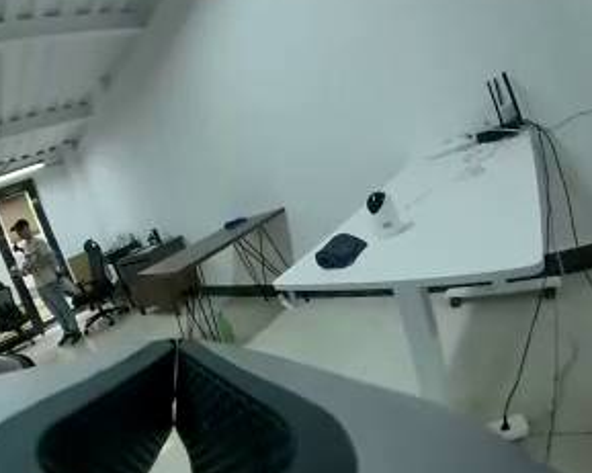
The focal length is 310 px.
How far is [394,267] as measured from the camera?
0.621 metres

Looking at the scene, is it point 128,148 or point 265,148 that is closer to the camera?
point 265,148

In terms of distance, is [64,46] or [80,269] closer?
[64,46]

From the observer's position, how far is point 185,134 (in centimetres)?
234.1

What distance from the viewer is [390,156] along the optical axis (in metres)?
1.639

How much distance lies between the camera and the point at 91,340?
2.811 metres

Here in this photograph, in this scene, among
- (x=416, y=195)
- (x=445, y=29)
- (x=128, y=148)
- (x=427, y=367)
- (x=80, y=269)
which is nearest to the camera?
(x=427, y=367)

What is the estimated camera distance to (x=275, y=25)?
156.5 cm

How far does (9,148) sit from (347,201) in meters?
4.246

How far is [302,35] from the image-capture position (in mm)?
1535

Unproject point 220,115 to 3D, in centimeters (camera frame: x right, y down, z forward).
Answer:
(-51.2, -87.1, 207.8)

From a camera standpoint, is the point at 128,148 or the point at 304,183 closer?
the point at 304,183

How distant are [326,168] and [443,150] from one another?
0.684 metres

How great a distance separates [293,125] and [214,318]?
163.0 cm

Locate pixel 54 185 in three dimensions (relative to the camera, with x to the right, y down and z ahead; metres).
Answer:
(-3.524, -0.699, 3.586)

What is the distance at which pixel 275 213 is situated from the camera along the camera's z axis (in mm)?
2111

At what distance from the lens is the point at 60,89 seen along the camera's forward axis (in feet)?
7.789

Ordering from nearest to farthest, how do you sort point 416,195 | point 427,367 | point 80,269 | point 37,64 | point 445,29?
point 427,367 → point 416,195 → point 445,29 → point 37,64 → point 80,269

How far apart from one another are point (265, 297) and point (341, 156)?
1.354 metres

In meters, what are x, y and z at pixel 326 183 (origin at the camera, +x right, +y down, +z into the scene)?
(0.189, -0.314, 1.902)

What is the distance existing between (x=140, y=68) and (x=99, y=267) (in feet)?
8.088

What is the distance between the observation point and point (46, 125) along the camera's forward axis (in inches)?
103.34

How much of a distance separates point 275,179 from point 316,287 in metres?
1.489
